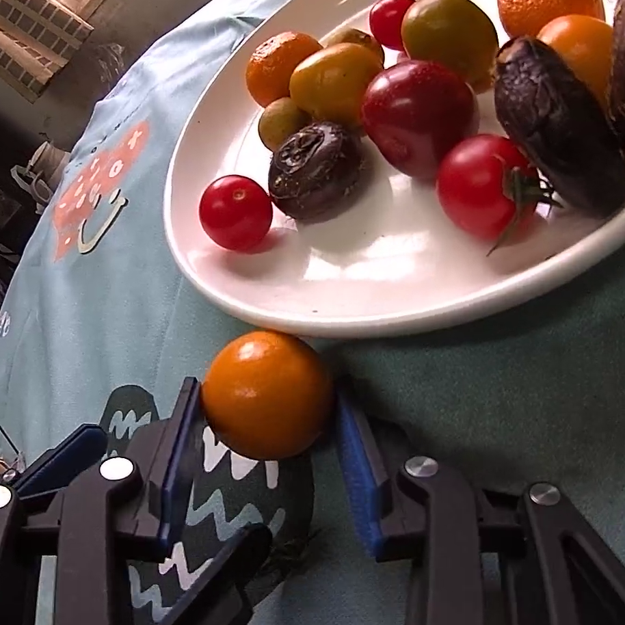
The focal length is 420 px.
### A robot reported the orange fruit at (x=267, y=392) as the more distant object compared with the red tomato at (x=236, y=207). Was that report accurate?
No.

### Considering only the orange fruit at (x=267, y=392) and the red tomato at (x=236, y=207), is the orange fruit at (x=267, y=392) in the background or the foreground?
The foreground.

